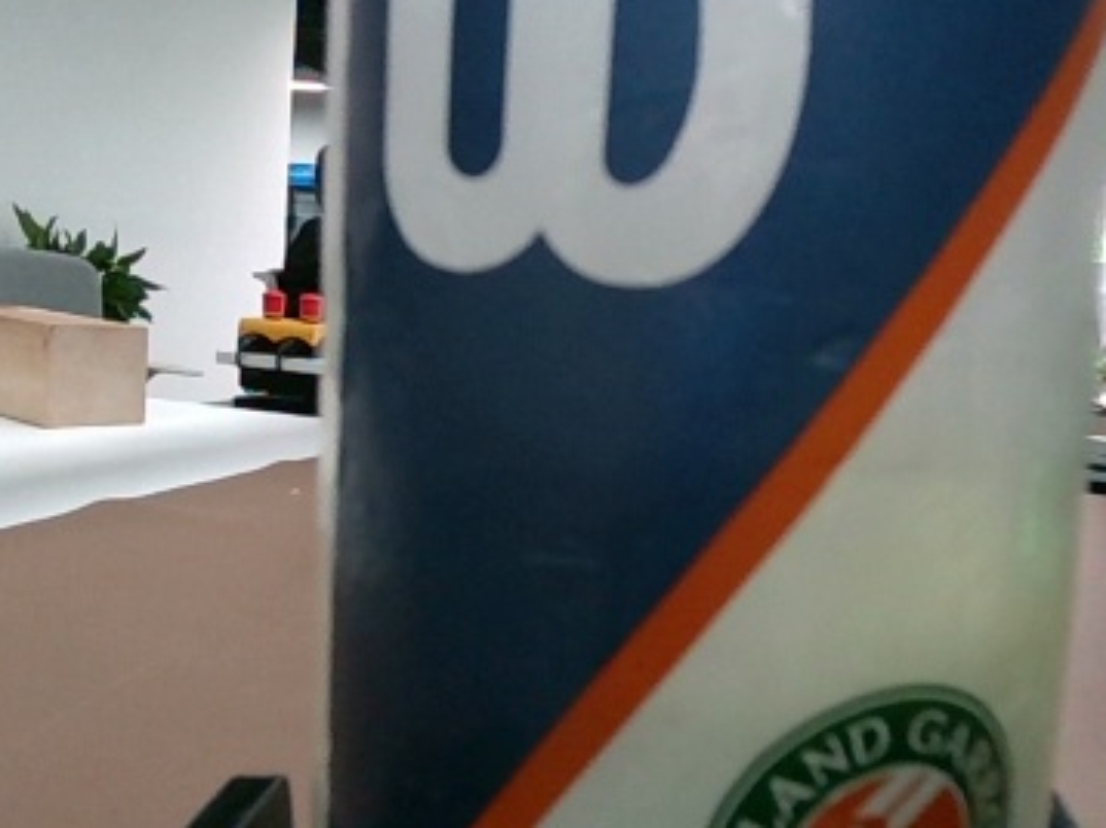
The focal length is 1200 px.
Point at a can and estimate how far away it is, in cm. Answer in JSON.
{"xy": [712, 421], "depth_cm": 8.2}
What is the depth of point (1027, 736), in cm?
9.6
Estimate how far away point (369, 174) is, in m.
0.088
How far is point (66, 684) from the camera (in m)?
0.432
